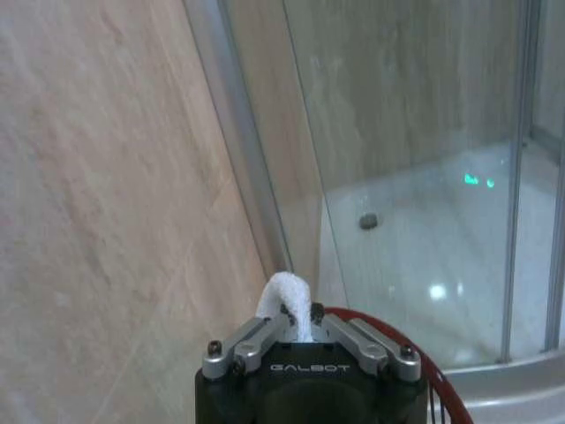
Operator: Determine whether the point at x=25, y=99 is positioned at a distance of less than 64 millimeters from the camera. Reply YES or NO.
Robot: NO
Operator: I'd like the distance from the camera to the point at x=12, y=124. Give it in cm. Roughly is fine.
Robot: 14 centimeters
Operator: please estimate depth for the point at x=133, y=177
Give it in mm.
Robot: 207 millimeters
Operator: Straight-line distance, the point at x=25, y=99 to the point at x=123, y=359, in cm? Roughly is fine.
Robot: 12 centimeters
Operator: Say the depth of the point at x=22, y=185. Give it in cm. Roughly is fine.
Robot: 14 centimeters
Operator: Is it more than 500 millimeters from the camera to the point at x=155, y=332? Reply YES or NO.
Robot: NO
